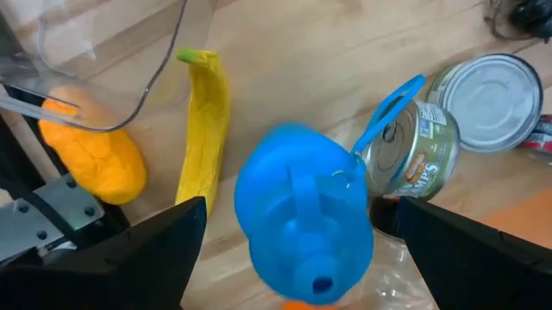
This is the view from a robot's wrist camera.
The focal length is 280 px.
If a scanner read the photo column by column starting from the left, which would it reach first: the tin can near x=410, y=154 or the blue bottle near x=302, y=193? the blue bottle
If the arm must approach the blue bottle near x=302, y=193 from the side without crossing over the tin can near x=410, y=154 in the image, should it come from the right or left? left
